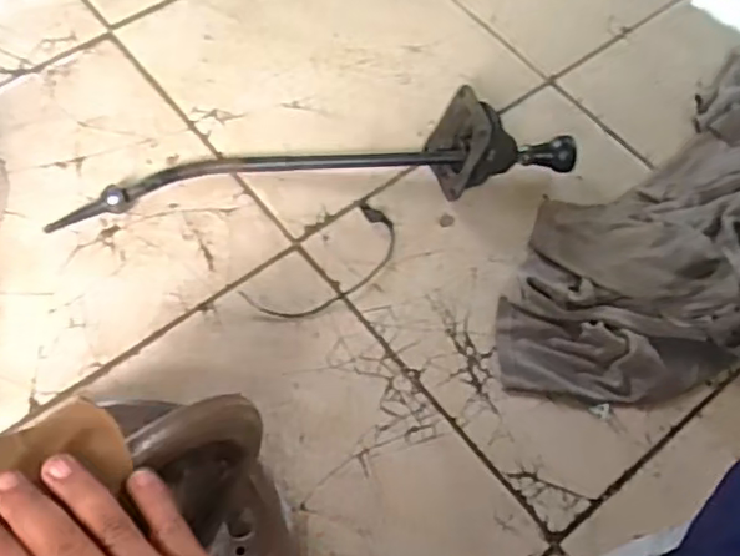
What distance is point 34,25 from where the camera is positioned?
3.052 feet

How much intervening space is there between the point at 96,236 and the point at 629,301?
56.8 cm

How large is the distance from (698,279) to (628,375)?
123mm

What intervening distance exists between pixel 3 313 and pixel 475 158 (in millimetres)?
509

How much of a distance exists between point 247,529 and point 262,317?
212 mm

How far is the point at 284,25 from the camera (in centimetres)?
95.1

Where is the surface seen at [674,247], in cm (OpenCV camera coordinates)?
(30.7, -3.1, 76.8)

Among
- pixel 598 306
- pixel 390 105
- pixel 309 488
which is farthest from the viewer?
pixel 390 105

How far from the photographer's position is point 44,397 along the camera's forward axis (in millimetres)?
741

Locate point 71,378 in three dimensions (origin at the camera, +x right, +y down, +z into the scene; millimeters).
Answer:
(-294, 99, 750)

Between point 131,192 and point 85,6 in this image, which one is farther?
point 85,6

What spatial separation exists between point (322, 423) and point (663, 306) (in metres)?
0.37

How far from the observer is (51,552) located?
359 millimetres

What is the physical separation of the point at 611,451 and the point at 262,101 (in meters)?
0.55

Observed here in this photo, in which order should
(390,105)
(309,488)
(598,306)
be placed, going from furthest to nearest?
(390,105), (598,306), (309,488)

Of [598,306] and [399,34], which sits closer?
[598,306]

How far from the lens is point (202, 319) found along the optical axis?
0.78m

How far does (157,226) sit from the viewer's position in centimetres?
82.8

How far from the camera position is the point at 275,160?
34.29 inches

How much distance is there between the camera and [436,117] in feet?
2.91

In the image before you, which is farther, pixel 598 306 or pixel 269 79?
pixel 269 79

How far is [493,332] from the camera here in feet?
2.58

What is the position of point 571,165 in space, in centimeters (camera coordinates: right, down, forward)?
(22.4, -12.6, 84.9)
